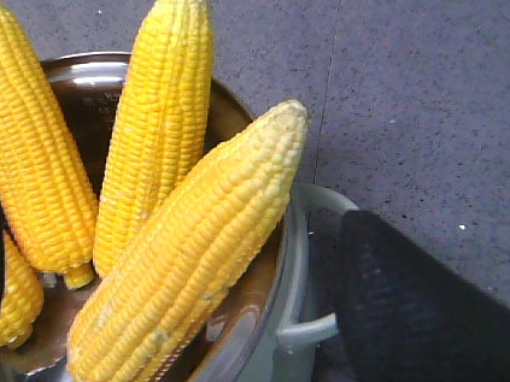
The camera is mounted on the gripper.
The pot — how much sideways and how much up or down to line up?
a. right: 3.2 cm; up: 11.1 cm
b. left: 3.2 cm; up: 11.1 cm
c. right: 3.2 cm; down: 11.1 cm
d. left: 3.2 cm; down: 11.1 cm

c

